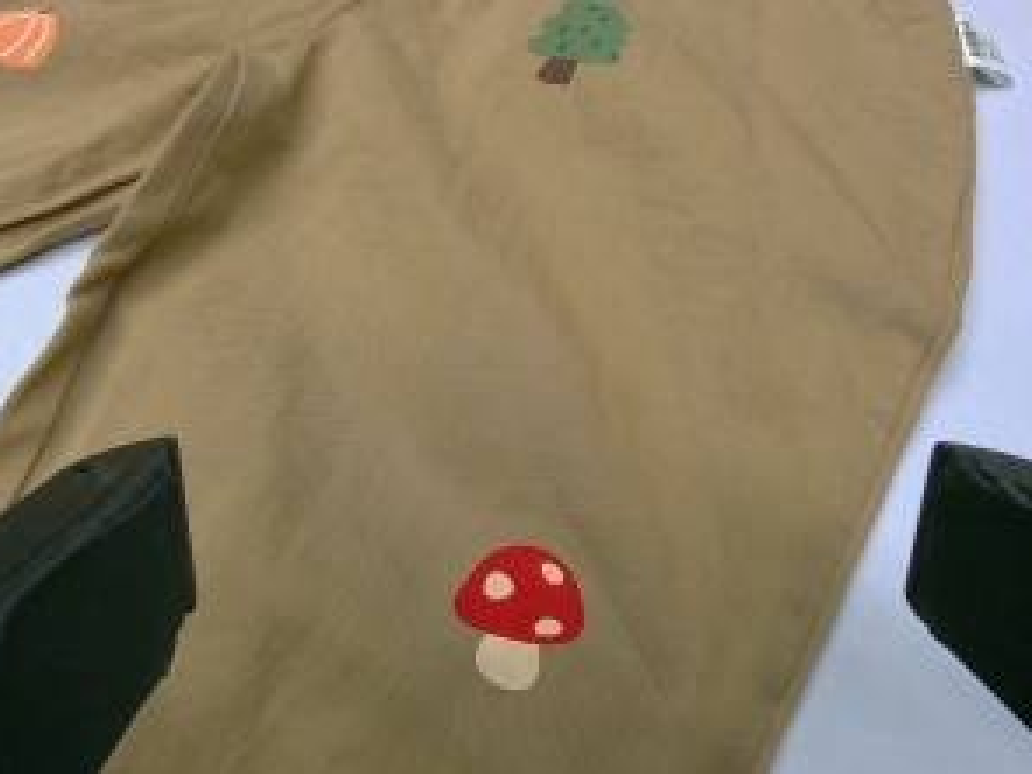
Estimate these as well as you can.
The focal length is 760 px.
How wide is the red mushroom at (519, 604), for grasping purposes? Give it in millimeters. Approximately 24 mm.
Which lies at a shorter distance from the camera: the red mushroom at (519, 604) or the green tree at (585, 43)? The red mushroom.
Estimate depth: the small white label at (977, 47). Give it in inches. Approximately 9.1 in.
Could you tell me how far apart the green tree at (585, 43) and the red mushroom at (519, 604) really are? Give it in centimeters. Approximately 17.0 cm.
